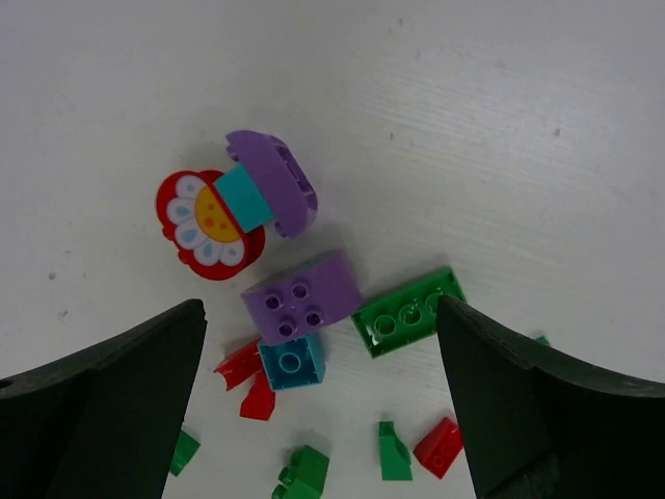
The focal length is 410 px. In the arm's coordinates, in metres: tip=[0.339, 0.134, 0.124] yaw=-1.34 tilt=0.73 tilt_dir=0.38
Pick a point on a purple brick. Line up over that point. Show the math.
Purple brick: pixel (301, 296)
Where the gripper would land: (343, 267)
Gap right in the image ≈ -0.020 m
Gap up in the image ≈ -0.014 m
Image right, in the arm's axes = (cos(yaw), sin(yaw)) = (cos(-1.34), sin(-1.34)) = (0.229, -0.973)
Image up, in the arm's axes = (-sin(yaw), cos(yaw)) = (0.973, 0.229)
Move = gap right × image right + gap up × image up = -0.020 × (0.229, -0.973) + (-0.014) × (0.973, 0.229) = (-0.018, 0.016) m
Target = tip + move = (0.339, 0.134) + (-0.018, 0.016) = (0.321, 0.150) m
Length of the move = √((-0.018)² + 0.016²) = 0.024 m
Lined up already (within 0.02 m)? 0.024 ≥ 0.02, so no
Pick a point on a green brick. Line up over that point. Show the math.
Green brick: pixel (408, 312)
Where the gripper would land: (343, 267)
Gap right in the image ≈ 0.036 m
Gap up in the image ≈ -0.029 m
Image right, in the arm's axes = (cos(yaw), sin(yaw)) = (cos(-1.34), sin(-1.34)) = (0.229, -0.973)
Image up, in the arm's axes = (-sin(yaw), cos(yaw)) = (0.973, 0.229)
Move = gap right × image right + gap up × image up = 0.036 × (0.229, -0.973) + (-0.029) × (0.973, 0.229) = (-0.020, -0.042) m
Target = tip + move = (0.339, 0.134) + (-0.020, -0.042) = (0.319, 0.092) m
Length of the move = √((-0.020)² + (-0.042)²) = 0.047 m
Lined up already (within 0.02 m)? 0.047 ≥ 0.02, so no
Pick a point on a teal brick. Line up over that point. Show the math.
Teal brick: pixel (291, 362)
Where the gripper would land: (343, 267)
Gap right in the image ≈ -0.033 m
Gap up in the image ≈ -0.060 m
Image right, in the arm's axes = (cos(yaw), sin(yaw)) = (cos(-1.34), sin(-1.34)) = (0.229, -0.973)
Image up, in the arm's axes = (-sin(yaw), cos(yaw)) = (0.973, 0.229)
Move = gap right × image right + gap up × image up = -0.033 × (0.229, -0.973) + (-0.060) × (0.973, 0.229) = (-0.066, 0.018) m
Target = tip + move = (0.339, 0.134) + (-0.066, 0.018) = (0.273, 0.152) m
Length of the move = √((-0.066)² + 0.018²) = 0.068 m
Lined up already (within 0.02 m)? 0.068 ≥ 0.02, so no
